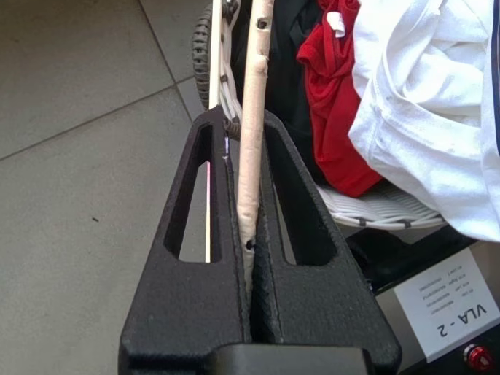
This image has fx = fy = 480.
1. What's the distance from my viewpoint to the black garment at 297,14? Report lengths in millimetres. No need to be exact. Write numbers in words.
four hundred sixty-five millimetres
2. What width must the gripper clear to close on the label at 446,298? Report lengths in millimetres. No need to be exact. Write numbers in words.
ninety-seven millimetres
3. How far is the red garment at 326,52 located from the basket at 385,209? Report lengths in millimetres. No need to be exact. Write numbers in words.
one hundred sixty-nine millimetres
